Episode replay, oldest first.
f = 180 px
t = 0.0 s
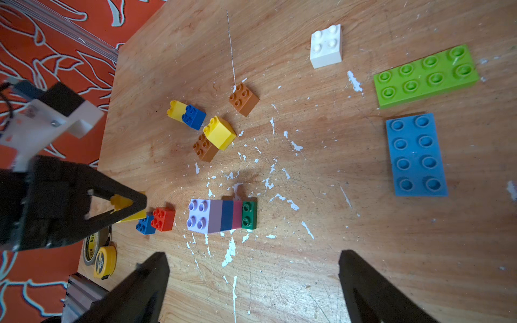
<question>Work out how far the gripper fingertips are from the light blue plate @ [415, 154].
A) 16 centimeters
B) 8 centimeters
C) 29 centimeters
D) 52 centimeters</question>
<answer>A</answer>
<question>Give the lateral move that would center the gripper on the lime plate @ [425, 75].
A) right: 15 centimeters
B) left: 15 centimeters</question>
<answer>A</answer>
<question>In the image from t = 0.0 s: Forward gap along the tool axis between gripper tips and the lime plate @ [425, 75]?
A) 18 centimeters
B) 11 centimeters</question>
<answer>B</answer>
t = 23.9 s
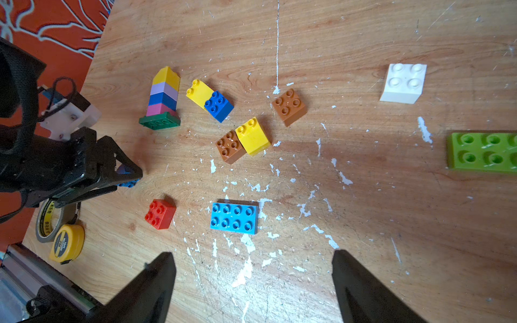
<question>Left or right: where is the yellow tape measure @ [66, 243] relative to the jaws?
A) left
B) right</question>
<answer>A</answer>
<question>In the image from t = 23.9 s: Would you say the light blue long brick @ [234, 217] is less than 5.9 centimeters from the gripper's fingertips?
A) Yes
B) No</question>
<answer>B</answer>
